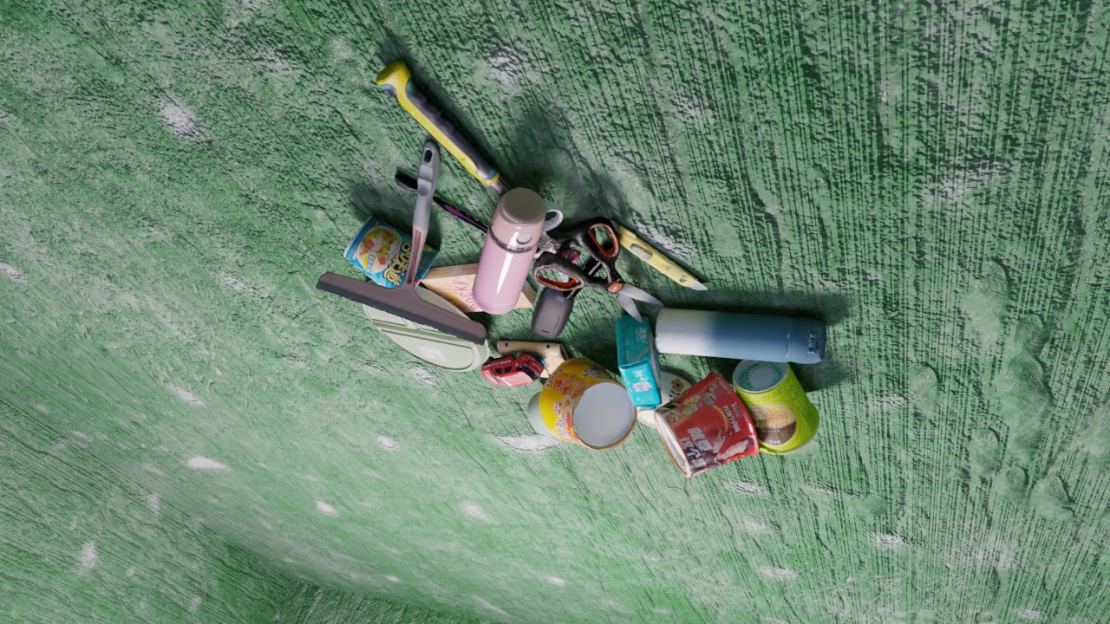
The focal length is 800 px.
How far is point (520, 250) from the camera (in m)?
0.97
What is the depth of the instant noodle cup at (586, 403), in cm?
123.6
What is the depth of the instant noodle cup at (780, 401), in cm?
114.6
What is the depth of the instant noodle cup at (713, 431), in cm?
116.4
